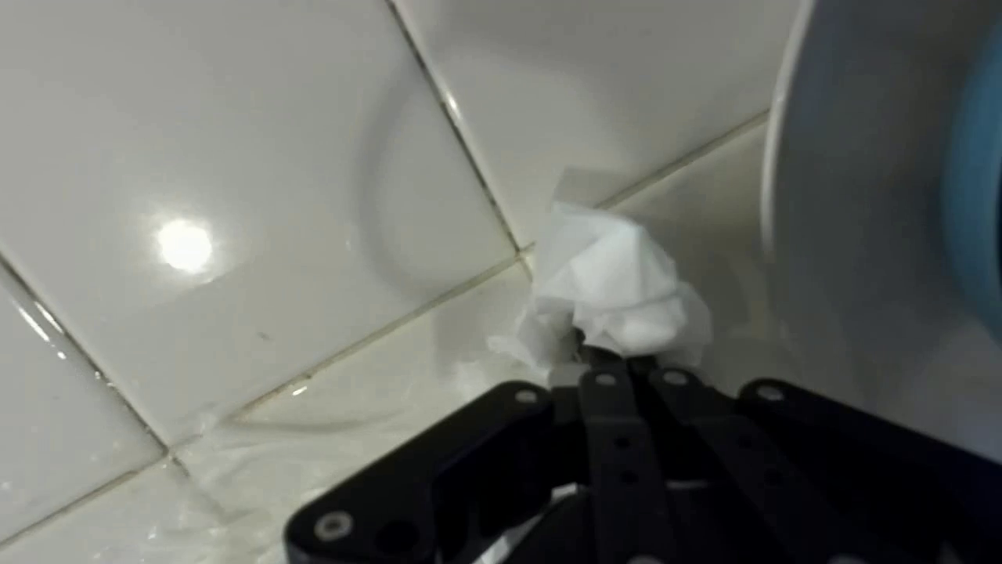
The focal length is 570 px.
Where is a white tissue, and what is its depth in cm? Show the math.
Pixel: (610, 291)
Edges: (534, 272), (700, 351)
Size in the image = √((700 − 534)² + (351 − 272)²) = 184 px
Physical size ≈ 4.9 cm
Distance = focal length × physical size / size in the image = 570 × 4.9 / 184 = 15.2 cm
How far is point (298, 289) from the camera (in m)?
0.15
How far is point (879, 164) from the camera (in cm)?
16.8
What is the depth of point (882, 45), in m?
0.15
